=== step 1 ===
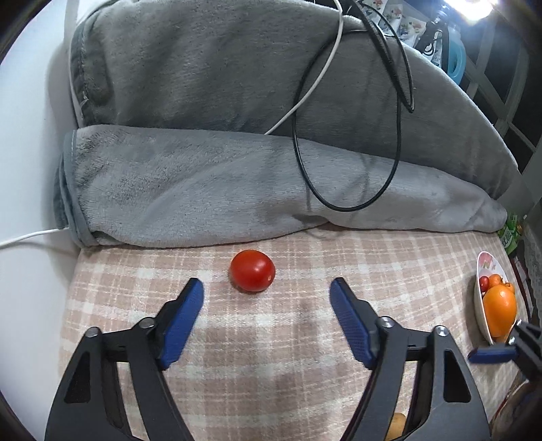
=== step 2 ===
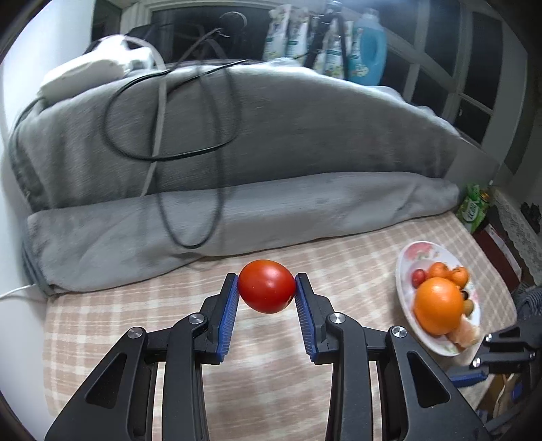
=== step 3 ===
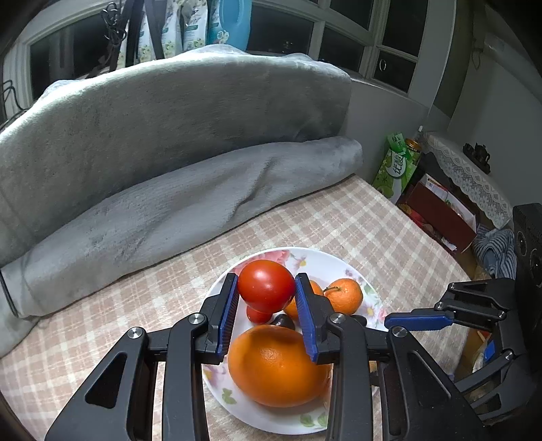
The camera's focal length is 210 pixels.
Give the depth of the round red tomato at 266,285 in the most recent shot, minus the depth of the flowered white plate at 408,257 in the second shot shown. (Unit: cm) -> -13.3 cm
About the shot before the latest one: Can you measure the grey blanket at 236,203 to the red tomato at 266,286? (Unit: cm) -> 13.1 cm
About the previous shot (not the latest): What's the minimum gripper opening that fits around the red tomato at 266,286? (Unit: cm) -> 3.2 cm
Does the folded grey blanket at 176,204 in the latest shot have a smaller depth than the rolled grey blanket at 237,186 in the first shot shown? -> no
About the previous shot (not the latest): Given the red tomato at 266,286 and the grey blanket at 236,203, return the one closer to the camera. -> the red tomato
